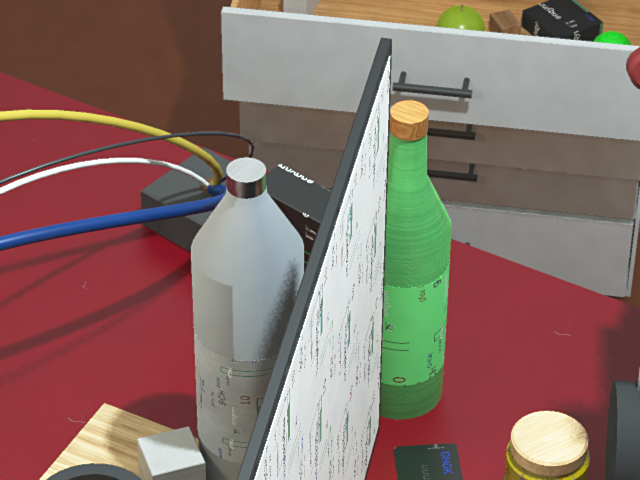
In this photo, does the bottle located at column 413, row 272 lie less than 300cm from the point the shot was taken from? Write 1 for yes and 0 for no.
1
Depth to the jar located at column 547, row 448, please. In cm, please.
around 179cm
What's the distance to point column 592, row 414 from the camera position (cm)?
around 199cm
For this image, determine the depth of the block located at column 170, row 456. In cm, please.
around 188cm
How much distance separates the camera from point column 257, row 353 (cm)?
around 180cm
I'm wondering how far point column 257, row 353 is from the jar located at column 547, row 448. In cm, please.
around 24cm
What distance separates the block located at column 170, row 456 from the bottle located at column 413, row 272 (cm)?
around 25cm
